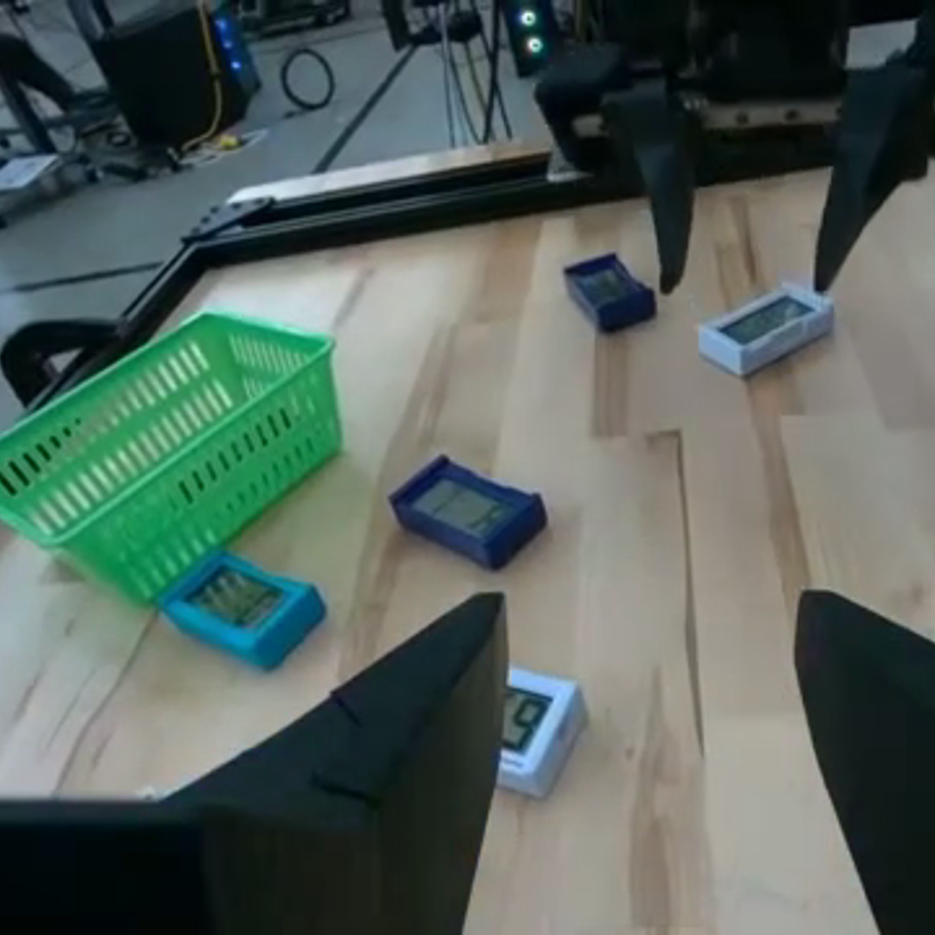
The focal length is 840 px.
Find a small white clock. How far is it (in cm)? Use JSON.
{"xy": [541, 699], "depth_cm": 27.2}
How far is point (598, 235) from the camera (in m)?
0.57
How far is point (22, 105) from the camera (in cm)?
372.0
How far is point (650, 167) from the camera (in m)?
0.32
